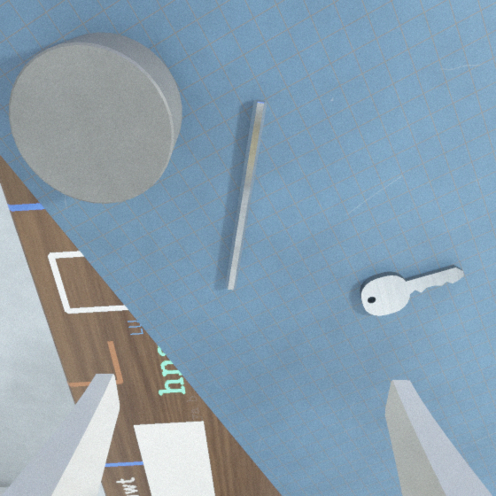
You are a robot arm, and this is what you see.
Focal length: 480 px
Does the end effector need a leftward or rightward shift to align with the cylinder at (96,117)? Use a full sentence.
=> To line up with the cylinder at (96,117), the gripper must shift left.
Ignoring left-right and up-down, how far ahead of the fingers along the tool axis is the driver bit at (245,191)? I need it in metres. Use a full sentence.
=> Moving straight along its axis, the tool tip reaches the level of the driver bit at (245,191) after 0.082m.
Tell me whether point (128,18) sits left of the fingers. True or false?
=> True.
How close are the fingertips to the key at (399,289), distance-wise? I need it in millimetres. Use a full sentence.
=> The Euclidean distance from the gripper fingertips to the key at (399,289) is 111mm.
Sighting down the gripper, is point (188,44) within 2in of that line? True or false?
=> False.
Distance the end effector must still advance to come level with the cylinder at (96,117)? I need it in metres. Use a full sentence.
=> Along where the gripper points, the separation between its tips and the cylinder at (96,117) is 0.055m.
